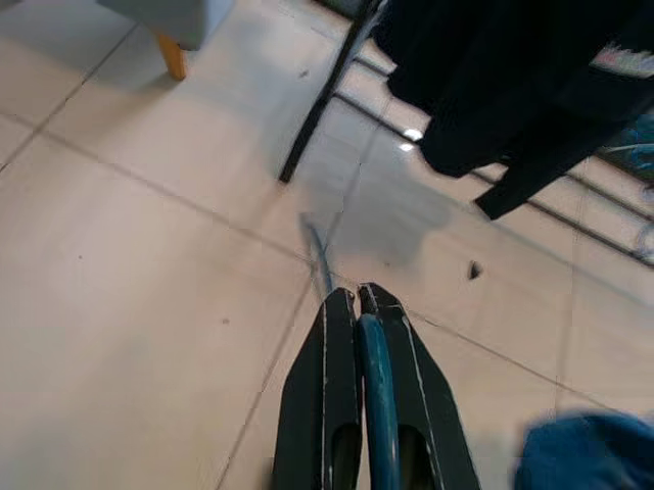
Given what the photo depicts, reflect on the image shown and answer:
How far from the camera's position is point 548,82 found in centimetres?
44.4

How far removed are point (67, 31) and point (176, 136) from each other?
0.312 m

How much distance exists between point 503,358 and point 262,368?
1.583 ft

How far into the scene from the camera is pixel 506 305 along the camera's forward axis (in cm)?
88.0

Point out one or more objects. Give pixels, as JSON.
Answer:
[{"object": "teal wire hanger", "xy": [373, 388]}, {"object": "tiled floor", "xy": [133, 256]}]

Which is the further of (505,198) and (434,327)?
(434,327)

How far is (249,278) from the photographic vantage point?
2.486ft

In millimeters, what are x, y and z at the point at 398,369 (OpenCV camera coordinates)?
(13, 24, 77)

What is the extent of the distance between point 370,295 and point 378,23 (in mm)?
613

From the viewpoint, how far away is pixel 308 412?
0.069m

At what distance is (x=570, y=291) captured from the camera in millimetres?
940

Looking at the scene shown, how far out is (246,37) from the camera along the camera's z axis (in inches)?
37.00

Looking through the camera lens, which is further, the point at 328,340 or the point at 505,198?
the point at 505,198

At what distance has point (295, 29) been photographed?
99.4 cm

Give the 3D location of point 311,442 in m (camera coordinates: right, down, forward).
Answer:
(-0.003, 0.032, 0.065)

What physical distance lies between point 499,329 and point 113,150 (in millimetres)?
842

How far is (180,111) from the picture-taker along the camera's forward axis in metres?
0.841

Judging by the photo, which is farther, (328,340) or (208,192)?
(208,192)
